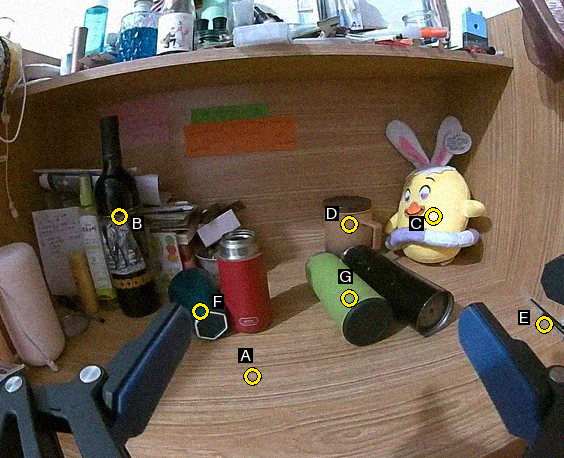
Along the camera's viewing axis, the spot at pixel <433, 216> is 496 millimeters out.
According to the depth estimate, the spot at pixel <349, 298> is 365 millimeters from the camera.
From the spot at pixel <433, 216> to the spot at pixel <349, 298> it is 240 millimeters.
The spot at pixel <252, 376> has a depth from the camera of 333 millimeters.
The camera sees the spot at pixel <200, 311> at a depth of 383 millimeters.
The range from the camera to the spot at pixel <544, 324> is 313 millimeters.
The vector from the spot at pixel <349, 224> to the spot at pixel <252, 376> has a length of 313 millimeters.
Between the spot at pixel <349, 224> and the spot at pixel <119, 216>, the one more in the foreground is the spot at pixel <119, 216>.
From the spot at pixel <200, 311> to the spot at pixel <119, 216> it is 173 millimeters.
